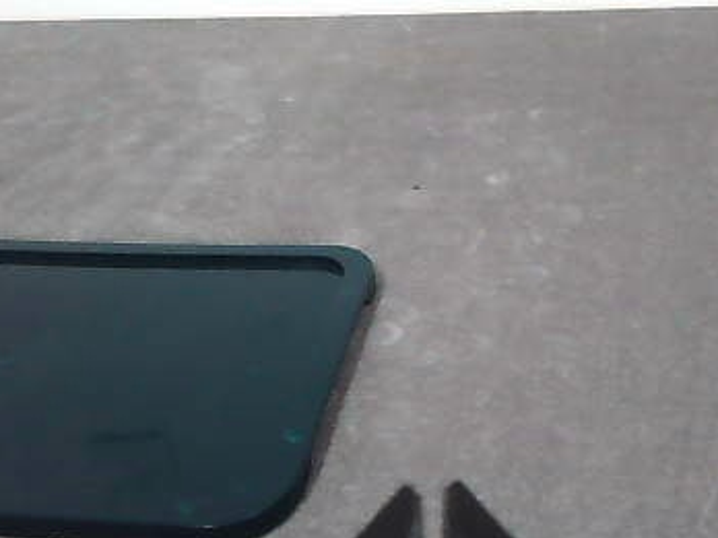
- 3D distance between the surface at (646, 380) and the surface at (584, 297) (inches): 2.2
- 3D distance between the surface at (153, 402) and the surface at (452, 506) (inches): 9.3
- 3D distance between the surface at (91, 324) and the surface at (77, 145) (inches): 7.8
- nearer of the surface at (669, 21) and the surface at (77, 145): surface at (77, 145)
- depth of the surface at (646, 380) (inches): 12.6
